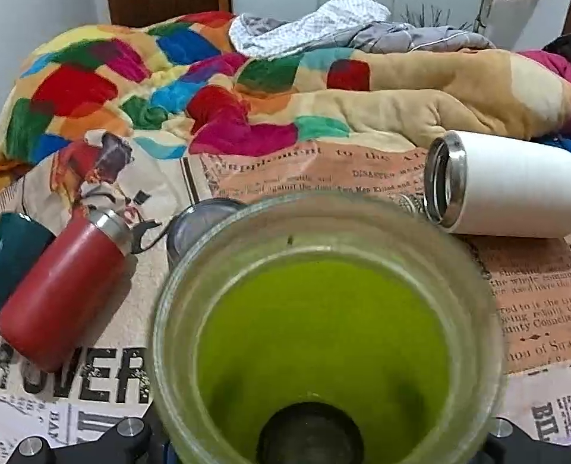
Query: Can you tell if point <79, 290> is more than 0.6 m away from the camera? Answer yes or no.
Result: No
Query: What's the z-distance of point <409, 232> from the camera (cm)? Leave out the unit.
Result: 5.9
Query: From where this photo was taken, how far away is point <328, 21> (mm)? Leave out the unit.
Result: 803
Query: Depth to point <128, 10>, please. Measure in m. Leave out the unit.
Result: 2.158
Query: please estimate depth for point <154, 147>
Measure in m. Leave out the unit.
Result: 0.551
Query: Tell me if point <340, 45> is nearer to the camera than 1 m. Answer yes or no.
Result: Yes
